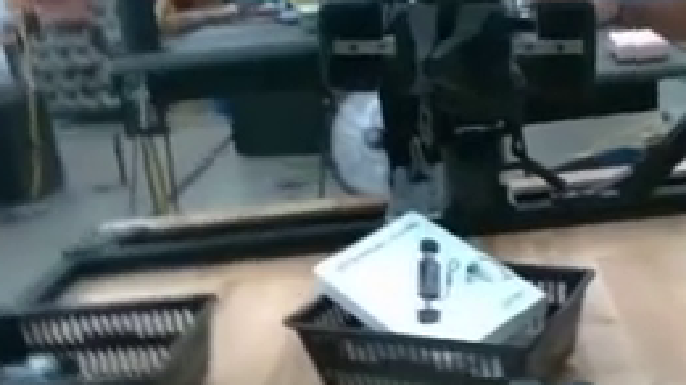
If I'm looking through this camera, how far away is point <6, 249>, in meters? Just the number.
2.977
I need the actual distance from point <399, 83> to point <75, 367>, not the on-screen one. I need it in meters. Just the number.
0.250
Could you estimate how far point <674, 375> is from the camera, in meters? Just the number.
0.374
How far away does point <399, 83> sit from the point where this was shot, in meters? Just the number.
0.540
